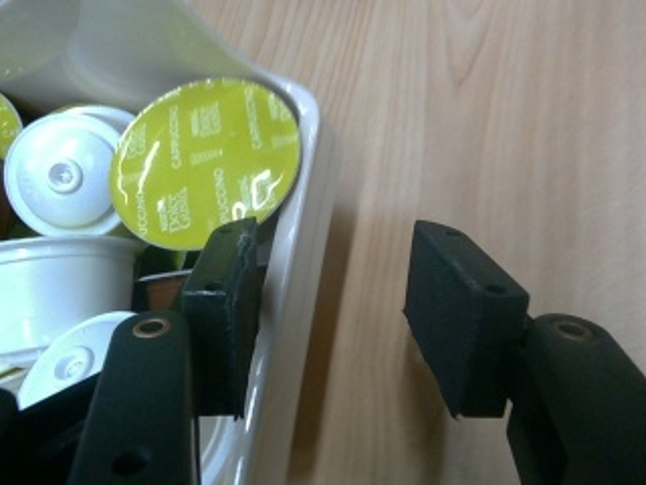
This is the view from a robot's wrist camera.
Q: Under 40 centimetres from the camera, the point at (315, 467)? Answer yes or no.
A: Yes.
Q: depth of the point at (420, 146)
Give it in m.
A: 0.168 metres.
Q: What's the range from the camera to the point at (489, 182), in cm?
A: 15.0 centimetres.
